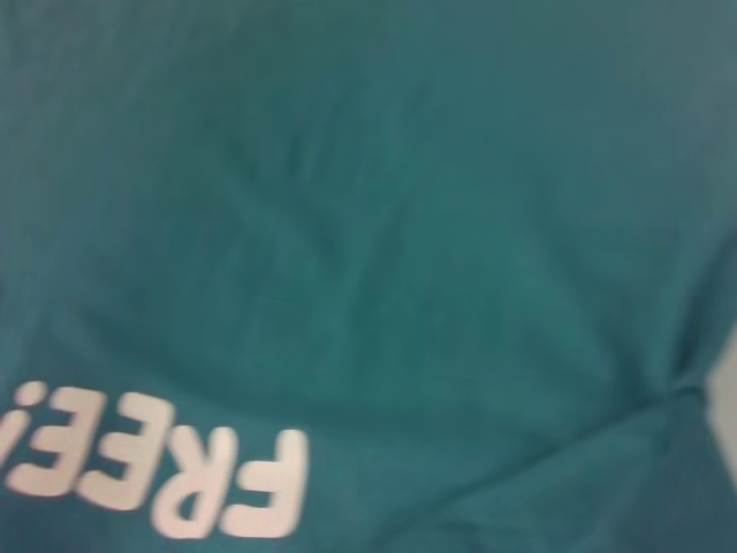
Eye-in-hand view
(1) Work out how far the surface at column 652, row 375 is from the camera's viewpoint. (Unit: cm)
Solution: 29cm.
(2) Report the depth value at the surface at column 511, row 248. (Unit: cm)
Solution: 34cm.
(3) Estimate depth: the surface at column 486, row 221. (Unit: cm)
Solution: 35cm.
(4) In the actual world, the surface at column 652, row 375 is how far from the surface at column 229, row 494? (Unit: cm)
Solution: 19cm.
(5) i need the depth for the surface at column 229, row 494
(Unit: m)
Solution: 0.32m.
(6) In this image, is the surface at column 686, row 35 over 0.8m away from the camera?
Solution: No.
